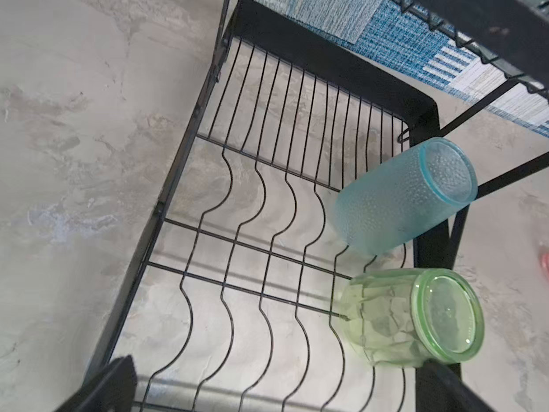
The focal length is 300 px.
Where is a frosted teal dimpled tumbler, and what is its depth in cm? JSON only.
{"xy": [408, 195], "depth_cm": 24.2}
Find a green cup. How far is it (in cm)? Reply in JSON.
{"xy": [414, 314], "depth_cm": 21.4}
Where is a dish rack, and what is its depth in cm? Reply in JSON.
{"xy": [258, 399], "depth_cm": 25.1}
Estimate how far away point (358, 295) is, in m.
0.27
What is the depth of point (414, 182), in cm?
23.5
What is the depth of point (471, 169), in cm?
24.8
